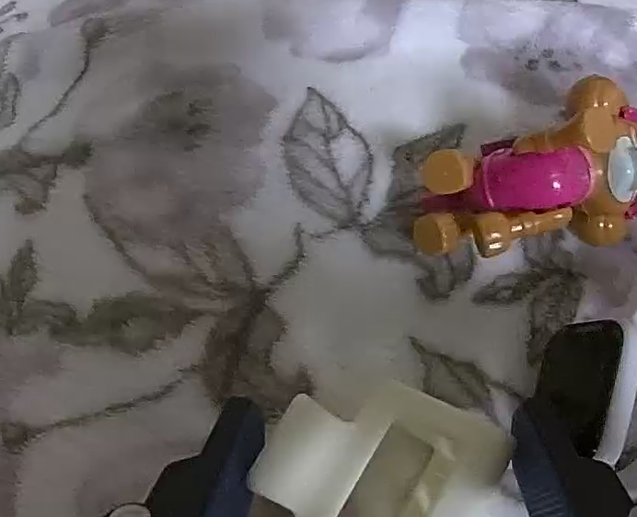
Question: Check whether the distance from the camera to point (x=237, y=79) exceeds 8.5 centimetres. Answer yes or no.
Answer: yes

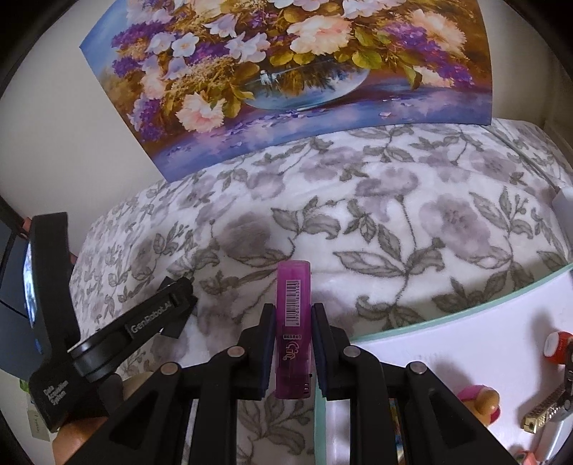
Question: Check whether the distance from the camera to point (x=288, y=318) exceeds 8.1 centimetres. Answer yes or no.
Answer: yes

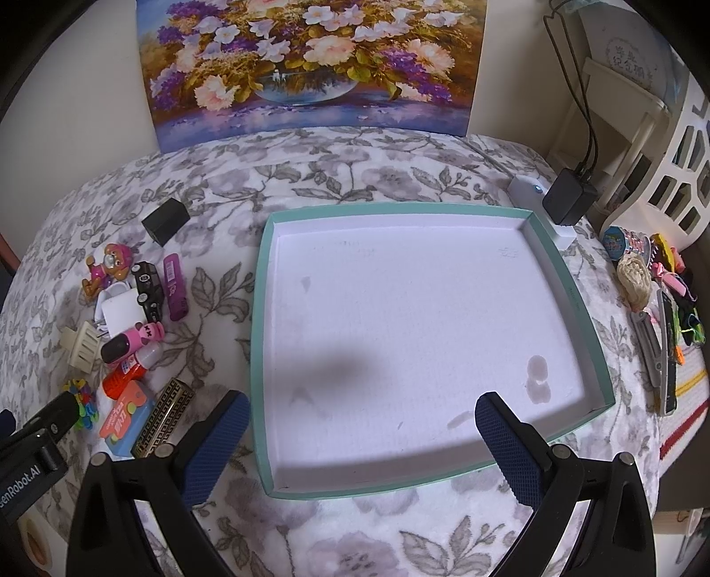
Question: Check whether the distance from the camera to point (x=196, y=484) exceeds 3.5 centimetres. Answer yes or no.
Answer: yes

